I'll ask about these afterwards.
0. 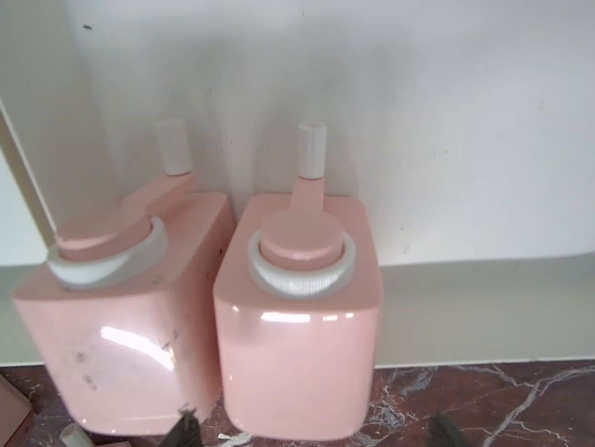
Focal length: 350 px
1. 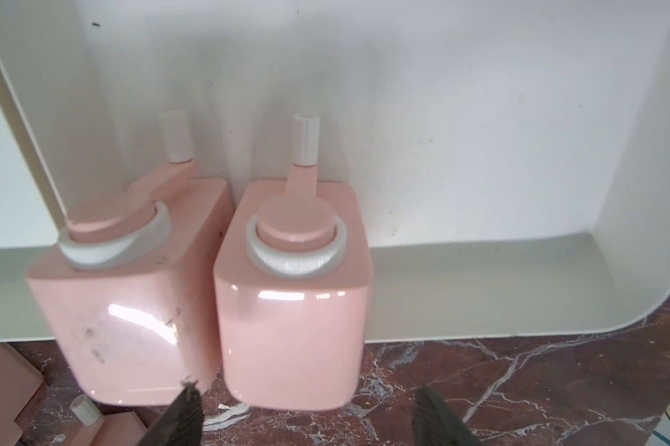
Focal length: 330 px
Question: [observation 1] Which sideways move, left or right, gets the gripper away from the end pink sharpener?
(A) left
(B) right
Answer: (B)

